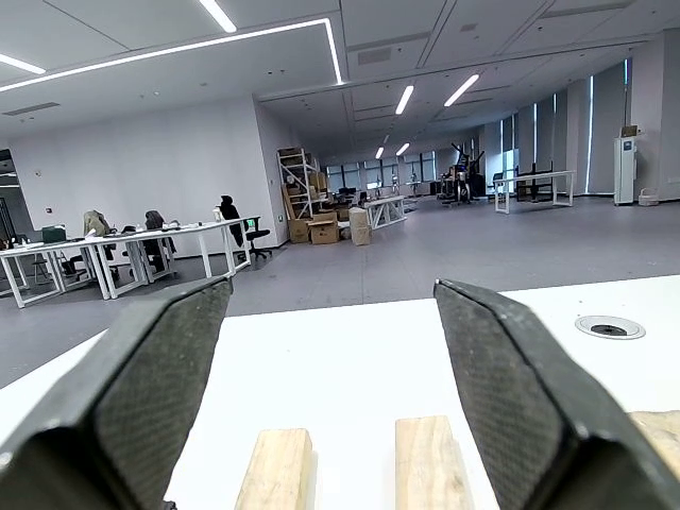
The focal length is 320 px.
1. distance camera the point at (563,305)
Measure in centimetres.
40.0 cm
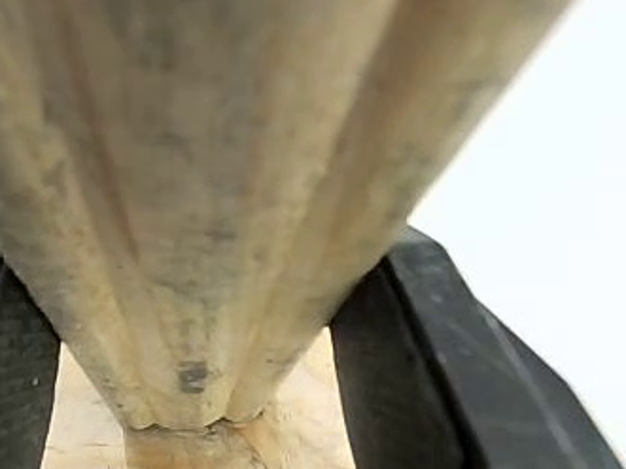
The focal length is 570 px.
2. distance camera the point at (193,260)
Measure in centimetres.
6.0 cm
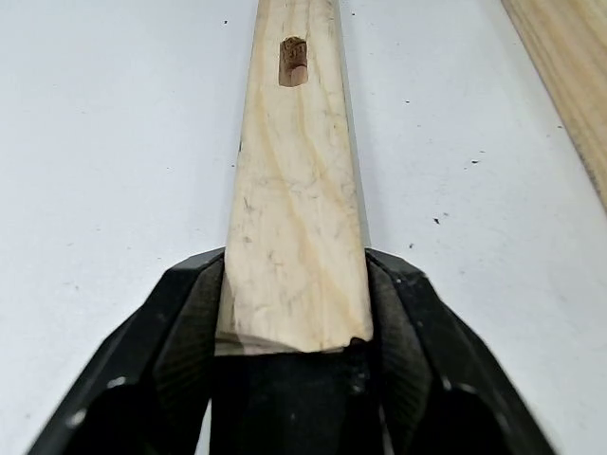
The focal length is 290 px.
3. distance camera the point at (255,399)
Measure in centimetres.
7.0 cm
